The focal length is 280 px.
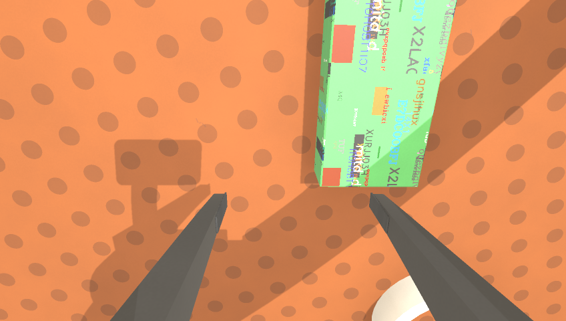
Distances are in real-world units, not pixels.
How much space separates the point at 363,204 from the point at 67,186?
195 millimetres

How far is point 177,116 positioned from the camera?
0.170m

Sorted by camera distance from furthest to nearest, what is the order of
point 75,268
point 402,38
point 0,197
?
point 75,268, point 0,197, point 402,38

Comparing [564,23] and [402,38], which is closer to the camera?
[402,38]

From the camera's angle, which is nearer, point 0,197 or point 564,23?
point 564,23

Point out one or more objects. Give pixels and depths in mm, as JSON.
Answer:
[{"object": "box", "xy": [378, 89], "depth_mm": 142}]

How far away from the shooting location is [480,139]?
0.182 m

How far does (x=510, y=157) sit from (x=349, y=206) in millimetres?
110

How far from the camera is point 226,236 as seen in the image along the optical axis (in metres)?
0.201

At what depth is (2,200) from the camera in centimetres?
18.5

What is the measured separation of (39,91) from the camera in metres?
0.162

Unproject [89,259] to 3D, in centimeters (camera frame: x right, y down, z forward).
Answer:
(-13.9, 7.1, 20.4)

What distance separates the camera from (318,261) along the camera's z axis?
0.212m

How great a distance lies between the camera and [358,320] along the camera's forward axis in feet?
0.773

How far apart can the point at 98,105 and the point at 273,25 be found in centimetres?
11.1

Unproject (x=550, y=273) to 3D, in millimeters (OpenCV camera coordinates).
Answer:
(212, 89, 224)

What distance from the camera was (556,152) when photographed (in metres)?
0.187

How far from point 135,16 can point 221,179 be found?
102 millimetres
